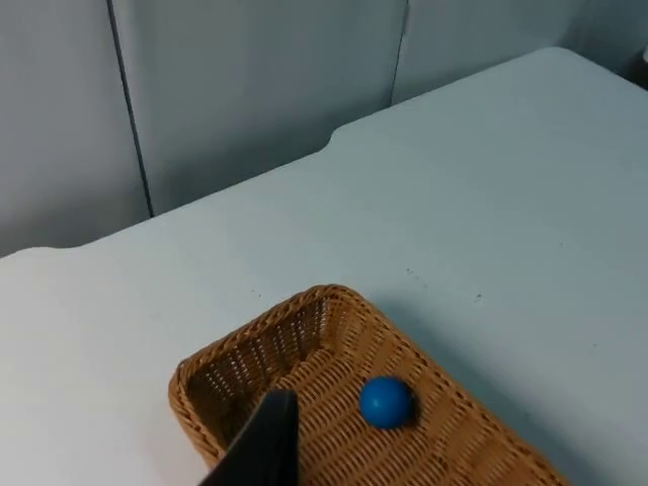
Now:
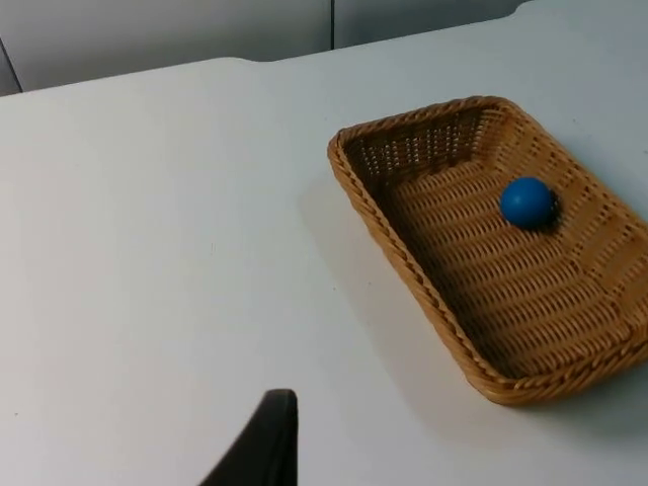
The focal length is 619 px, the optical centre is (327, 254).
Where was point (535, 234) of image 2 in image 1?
[398, 430]
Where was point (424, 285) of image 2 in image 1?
out of view
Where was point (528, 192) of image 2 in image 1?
[384, 394]
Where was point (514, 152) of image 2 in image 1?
[361, 339]
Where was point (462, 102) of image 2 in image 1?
[301, 298]
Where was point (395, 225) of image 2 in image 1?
hidden
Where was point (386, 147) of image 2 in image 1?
[232, 364]
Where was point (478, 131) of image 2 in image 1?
[322, 318]
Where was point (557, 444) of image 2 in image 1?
out of view
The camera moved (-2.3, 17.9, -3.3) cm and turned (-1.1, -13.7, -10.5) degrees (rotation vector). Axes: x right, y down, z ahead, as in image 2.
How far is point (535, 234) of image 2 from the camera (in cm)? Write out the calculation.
Same point in image 1: (398, 430)
Lens distortion: small
Corrected for the turn = (398, 430) rotated by (1.1, 13.7, 10.5) degrees = (519, 450)
Parallax in y = 450 - 234 = 216 px
Pixels from centre = 450 - 254 = 196 px
Depth = (focal length * move down - pixels from centre * move ahead) / parallax = (619 * 17.9 - 196 * (-3.3)) / 216 = (11080.1 - (-646.8)) / 216 = 11726.9 / 216 = 54.3 cm
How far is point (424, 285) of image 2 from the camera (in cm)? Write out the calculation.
Same point in image 1: out of view, so can't triangulate
Depth: about 44.0 cm
